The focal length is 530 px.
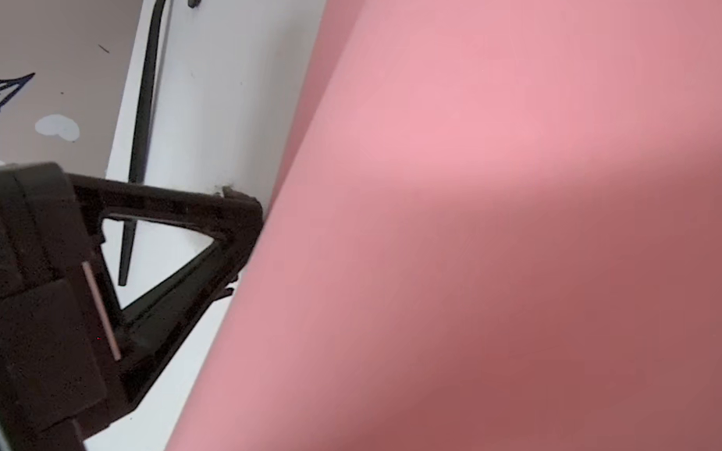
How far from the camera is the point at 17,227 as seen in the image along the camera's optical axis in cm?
11.4

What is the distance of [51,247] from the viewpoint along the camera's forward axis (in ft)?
0.38

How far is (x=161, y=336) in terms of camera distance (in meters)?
0.17

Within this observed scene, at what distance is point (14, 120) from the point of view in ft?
1.30

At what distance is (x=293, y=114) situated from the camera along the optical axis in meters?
0.19

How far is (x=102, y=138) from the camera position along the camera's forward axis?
430mm

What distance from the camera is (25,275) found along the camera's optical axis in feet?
0.37

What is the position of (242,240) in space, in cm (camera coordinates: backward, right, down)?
(-18.8, -4.1, 0.6)

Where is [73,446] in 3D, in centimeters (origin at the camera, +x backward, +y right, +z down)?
(-12.3, -6.8, 5.0)

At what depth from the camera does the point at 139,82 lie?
0.33 m

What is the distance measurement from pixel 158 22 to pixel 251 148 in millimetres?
134

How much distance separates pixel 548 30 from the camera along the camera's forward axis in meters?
0.08

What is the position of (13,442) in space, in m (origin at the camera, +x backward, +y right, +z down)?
(-0.115, -0.076, 0.045)
